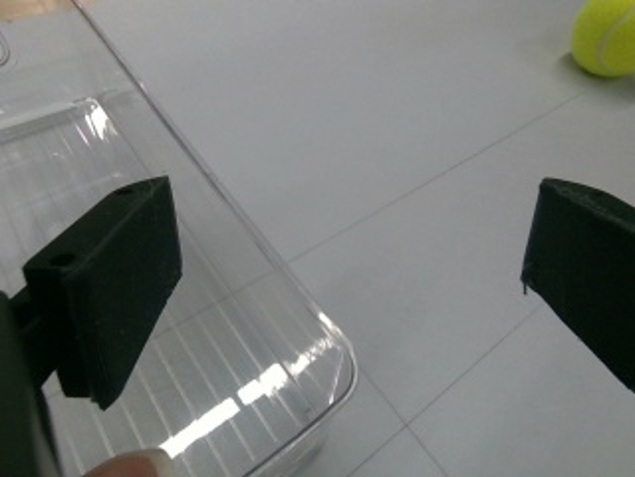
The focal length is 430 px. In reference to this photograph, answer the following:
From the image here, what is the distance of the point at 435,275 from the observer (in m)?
0.214

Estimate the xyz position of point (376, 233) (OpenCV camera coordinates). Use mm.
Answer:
(31, -3, 226)

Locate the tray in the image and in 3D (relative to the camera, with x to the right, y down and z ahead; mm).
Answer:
(4,179), at (-165, -31, 228)

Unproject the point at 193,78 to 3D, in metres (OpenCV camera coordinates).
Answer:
(-0.085, -0.109, 0.294)

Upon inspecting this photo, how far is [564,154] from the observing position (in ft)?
0.919

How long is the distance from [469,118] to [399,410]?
20.7 cm

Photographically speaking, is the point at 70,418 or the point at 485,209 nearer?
the point at 70,418

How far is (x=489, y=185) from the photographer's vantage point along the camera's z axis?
0.839 ft

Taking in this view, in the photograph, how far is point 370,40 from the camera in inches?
13.59

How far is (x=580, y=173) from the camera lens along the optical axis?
27.0cm

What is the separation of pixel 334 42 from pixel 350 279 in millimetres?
218

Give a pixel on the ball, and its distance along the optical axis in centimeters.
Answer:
(624, 34), 29.8 centimeters

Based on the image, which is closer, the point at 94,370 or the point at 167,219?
the point at 94,370

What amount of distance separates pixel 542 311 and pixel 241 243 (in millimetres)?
151

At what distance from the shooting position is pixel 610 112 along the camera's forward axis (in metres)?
0.314

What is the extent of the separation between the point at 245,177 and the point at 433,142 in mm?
124

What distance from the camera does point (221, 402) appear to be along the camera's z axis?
16.8 centimetres

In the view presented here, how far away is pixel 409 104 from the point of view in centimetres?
29.8

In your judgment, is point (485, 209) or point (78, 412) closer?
point (78, 412)
